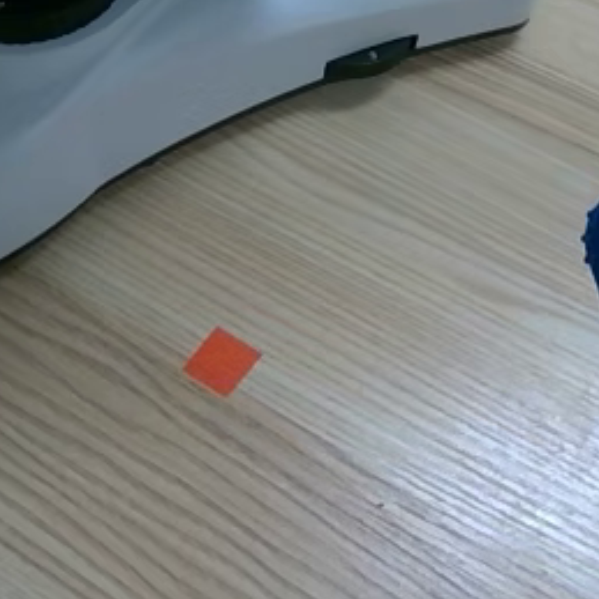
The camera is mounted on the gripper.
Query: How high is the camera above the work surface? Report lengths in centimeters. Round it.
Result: 29 centimeters.
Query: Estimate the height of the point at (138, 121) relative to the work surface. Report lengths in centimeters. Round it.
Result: 4 centimeters.
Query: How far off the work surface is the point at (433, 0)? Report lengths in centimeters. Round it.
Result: 4 centimeters.
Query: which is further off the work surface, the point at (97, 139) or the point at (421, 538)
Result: The point at (97, 139).
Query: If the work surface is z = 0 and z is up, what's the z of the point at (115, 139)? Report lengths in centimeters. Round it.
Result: 4 centimeters.
